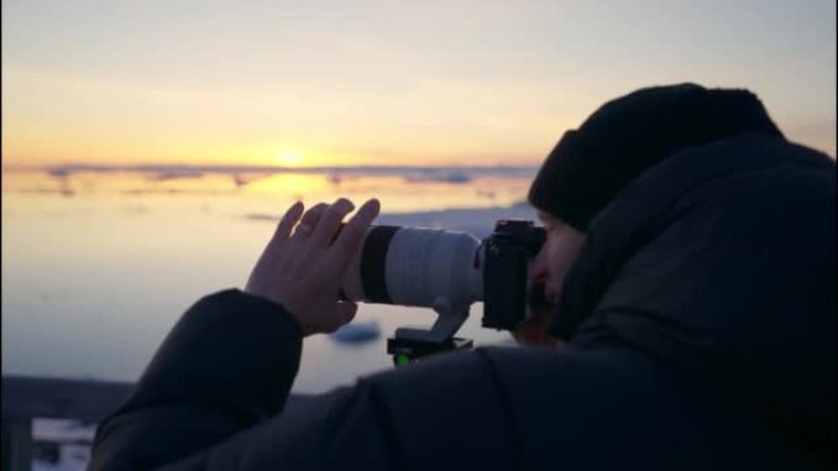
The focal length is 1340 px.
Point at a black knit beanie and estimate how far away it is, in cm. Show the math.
Pixel: (637, 144)
Edge pixels: (529, 193), (752, 93)
Span in the image = √((752 - 529)² + (193 - 93)²) = 244 px
True span ≈ 21.7 cm
Depth = focal length × true span / span in the image = 1340 × 21.7 / 244 = 119.2 cm
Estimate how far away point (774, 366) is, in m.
0.99
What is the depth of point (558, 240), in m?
1.29
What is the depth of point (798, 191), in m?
1.03
